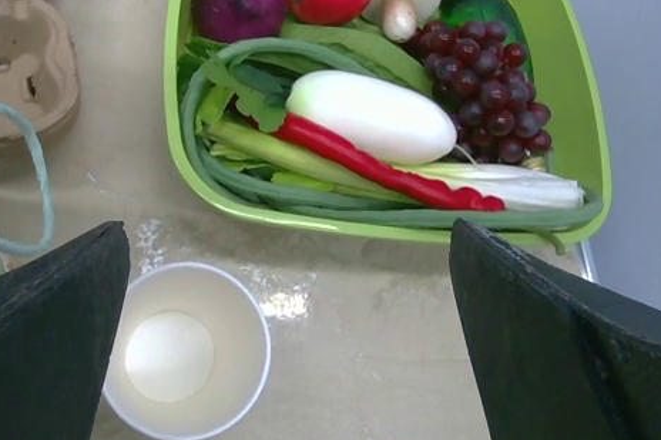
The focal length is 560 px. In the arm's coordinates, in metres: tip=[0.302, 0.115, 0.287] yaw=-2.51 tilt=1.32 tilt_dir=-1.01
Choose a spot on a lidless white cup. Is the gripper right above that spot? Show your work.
Lidless white cup: at (191, 375)
Going straight down, the gripper lands at: (194, 350)
Gap right in the picture ≈ -0.001 m
Gap up in the picture ≈ -0.015 m
Picture right, in the arm's axes = (cos(yaw), sin(yaw)) = (cos(-2.51), sin(-2.51)) = (-0.807, -0.590)
Picture up, in the arm's axes = (-sin(yaw), cos(yaw)) = (0.590, -0.807)
Move = gap right × picture right + gap up × picture up = -0.001 × (-0.807, -0.590) + (-0.015) × (0.590, -0.807) = (-0.008, 0.013) m
Target = tip + move = (0.302, 0.115) + (-0.008, 0.013) = (0.294, 0.128) m
Distance to move = √((-0.008)² + 0.013²) = 0.015 m
Lined up (within 0.02 m)? 0.015 < 0.02, so yes
